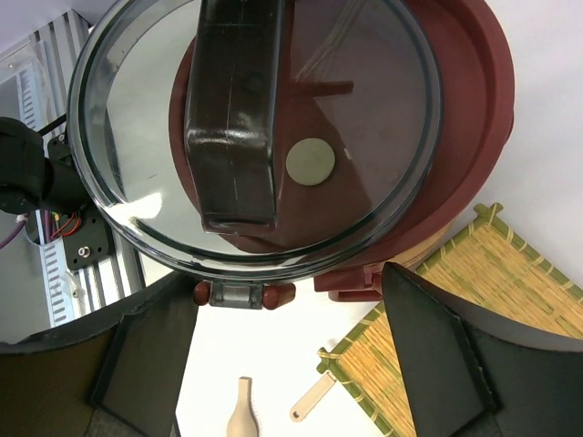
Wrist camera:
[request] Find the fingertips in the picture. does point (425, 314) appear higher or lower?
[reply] lower
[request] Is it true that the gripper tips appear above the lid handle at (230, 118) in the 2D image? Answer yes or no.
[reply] no
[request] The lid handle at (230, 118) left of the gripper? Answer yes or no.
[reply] yes
